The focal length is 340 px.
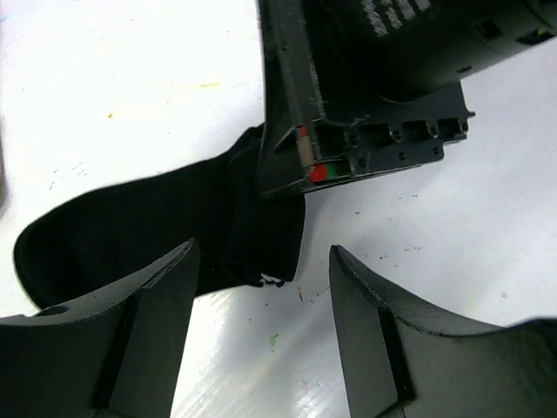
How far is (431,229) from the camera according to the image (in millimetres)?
217

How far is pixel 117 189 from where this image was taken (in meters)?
0.221

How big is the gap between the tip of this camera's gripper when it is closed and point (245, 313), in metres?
0.073

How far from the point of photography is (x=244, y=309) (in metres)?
0.207

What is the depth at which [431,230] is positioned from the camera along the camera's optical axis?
0.713ft

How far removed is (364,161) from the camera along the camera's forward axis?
0.372 ft

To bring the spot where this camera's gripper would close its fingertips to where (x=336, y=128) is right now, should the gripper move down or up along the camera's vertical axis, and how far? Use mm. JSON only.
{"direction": "up", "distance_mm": 43}

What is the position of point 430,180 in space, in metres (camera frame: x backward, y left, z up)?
(-0.224, -0.101, 0.020)

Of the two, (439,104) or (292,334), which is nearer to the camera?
(439,104)

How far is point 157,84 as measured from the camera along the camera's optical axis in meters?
0.240

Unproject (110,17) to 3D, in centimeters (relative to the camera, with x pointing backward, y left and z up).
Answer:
(-25.3, 12.5, 14.5)

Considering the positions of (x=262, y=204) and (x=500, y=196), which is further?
(x=500, y=196)

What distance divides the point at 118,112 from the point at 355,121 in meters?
0.192

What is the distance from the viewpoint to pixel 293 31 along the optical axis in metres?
0.103

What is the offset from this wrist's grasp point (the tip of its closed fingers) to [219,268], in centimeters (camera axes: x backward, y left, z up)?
(-6.0, 2.9, -1.7)

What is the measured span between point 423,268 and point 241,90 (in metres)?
0.170

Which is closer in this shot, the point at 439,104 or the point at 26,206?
the point at 439,104

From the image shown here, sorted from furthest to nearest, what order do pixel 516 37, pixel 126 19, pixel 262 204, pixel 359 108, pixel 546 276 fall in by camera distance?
1. pixel 126 19
2. pixel 546 276
3. pixel 262 204
4. pixel 359 108
5. pixel 516 37

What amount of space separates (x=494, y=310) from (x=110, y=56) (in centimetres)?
31.1

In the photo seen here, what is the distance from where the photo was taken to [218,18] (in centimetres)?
25.2

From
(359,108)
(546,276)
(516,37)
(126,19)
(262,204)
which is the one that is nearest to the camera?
(516,37)

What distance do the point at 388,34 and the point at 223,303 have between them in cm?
16.8

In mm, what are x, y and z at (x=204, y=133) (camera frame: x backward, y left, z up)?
(-232, 50, 53)

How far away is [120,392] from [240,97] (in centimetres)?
20.1

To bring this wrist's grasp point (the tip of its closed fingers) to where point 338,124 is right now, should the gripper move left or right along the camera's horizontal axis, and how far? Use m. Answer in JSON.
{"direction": "right", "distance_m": 0.024}

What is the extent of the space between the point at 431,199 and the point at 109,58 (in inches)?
9.71

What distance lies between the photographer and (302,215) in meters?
0.195
